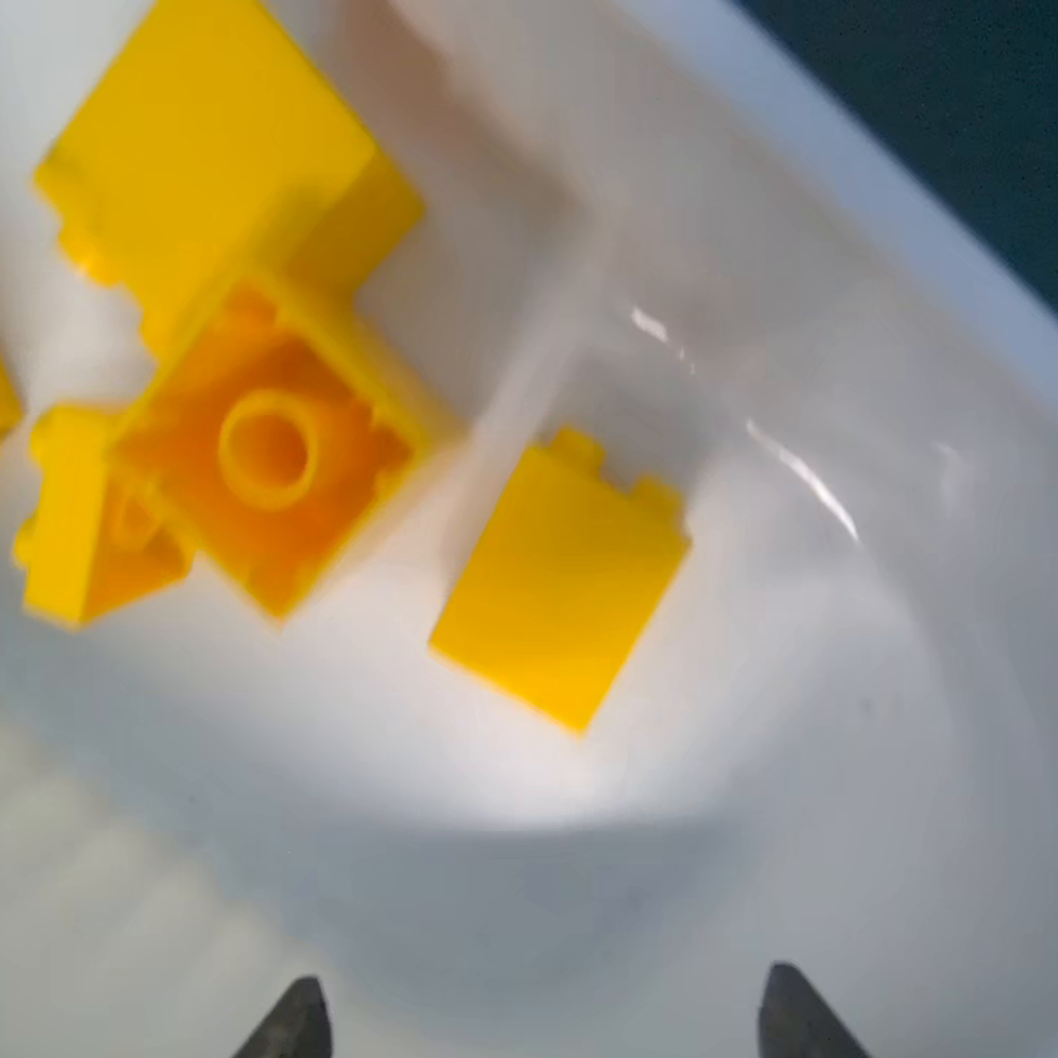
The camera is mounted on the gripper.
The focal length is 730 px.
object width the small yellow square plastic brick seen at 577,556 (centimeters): 3.0
